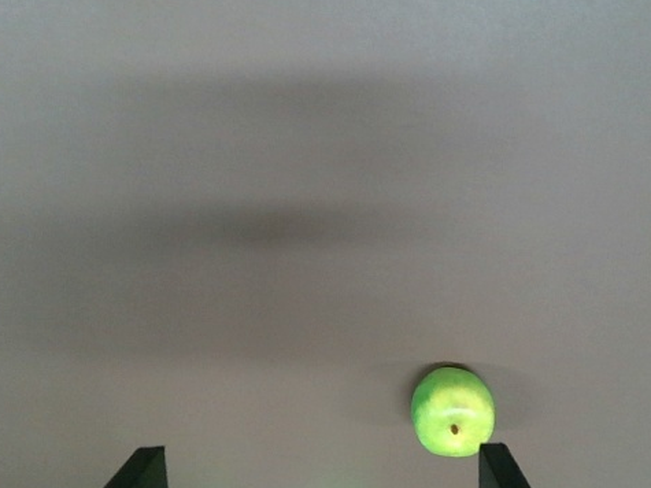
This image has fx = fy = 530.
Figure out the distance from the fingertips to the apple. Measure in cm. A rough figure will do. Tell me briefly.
Close to 34 cm.
